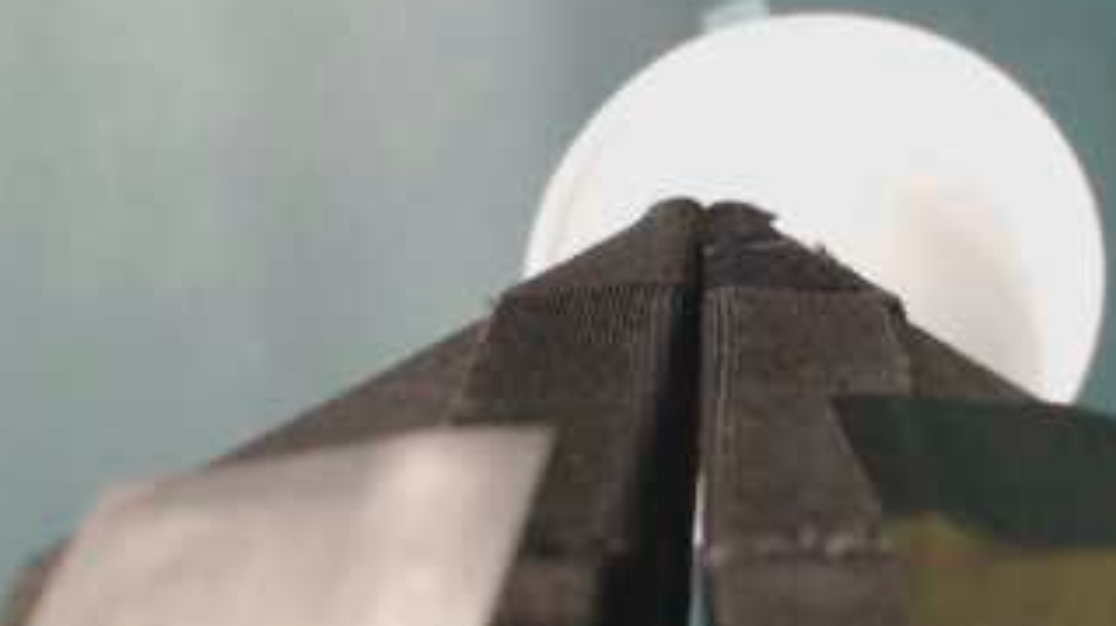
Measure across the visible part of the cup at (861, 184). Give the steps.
Real size ≈ 7.4 cm
Edges: (590, 121), (1104, 241)
Apparent size = √((1104 - 590)² + (241 - 121)²) = 528 px
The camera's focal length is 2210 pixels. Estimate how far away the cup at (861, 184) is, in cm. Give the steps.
Depth = focal length × real size / apparent size = 2210 × 7.4 / 528 = 31.0 cm
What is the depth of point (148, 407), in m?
0.379
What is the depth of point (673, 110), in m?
0.318
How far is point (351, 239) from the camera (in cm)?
38.7
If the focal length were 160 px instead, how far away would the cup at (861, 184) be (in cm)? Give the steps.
Depth = focal length × real size / apparent size = 160 × 7.4 / 528 = 2.2 cm
